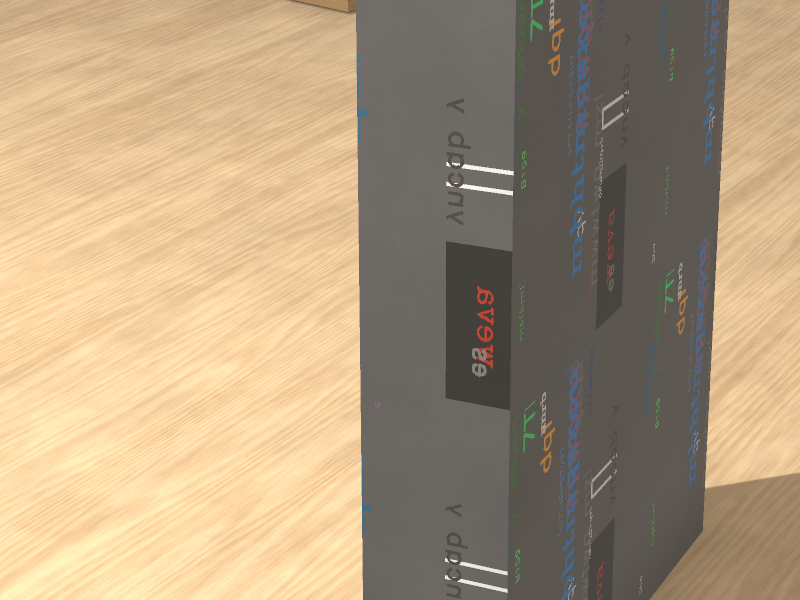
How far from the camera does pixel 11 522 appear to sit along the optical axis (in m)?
0.933

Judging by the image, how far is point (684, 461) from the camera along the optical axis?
88.1cm

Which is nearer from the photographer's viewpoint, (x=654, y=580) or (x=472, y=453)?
(x=472, y=453)

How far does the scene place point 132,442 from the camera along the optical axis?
1.008m

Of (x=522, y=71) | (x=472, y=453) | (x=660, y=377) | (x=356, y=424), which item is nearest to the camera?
(x=522, y=71)

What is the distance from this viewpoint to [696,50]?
81.3 centimetres

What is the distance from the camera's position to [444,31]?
66.3 centimetres

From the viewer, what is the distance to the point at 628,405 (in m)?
0.805

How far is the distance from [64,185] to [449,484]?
27.36 inches

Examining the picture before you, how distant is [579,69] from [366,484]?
0.153 meters

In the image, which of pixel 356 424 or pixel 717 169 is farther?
pixel 356 424

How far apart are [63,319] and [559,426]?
47.1 cm

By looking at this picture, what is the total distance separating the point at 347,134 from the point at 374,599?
2.447 ft

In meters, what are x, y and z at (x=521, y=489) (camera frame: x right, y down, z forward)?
(0.039, 0.061, 0.717)

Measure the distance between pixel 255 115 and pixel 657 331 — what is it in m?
0.720

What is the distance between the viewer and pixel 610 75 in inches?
28.86

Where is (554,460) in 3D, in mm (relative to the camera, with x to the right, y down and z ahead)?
(52, 54, 741)

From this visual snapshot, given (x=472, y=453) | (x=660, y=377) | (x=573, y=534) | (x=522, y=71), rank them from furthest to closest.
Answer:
(x=660, y=377) → (x=573, y=534) → (x=472, y=453) → (x=522, y=71)

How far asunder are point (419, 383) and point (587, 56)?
118 mm

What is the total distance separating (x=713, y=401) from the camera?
104.8cm

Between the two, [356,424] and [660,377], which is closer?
[660,377]

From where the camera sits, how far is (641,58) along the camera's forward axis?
759mm

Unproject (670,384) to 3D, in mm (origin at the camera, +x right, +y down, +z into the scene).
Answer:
(104, 32, 848)
